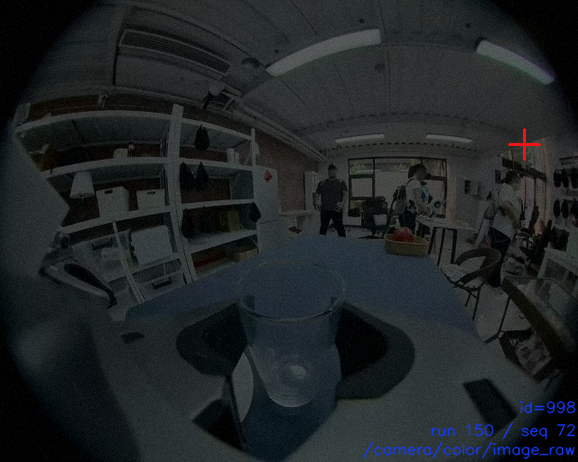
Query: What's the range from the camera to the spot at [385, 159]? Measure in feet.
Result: 12.3 ft
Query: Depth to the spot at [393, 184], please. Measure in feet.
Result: 12.4 ft
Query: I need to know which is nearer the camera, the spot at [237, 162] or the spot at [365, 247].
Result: the spot at [365, 247]
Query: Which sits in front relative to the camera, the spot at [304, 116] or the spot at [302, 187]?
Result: the spot at [304, 116]
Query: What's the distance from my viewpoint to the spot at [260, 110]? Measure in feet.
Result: 7.0 ft
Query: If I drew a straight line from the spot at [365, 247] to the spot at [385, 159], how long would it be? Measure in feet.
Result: 16.3 ft
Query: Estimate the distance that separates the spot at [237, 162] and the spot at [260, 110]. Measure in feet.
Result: 5.5 ft
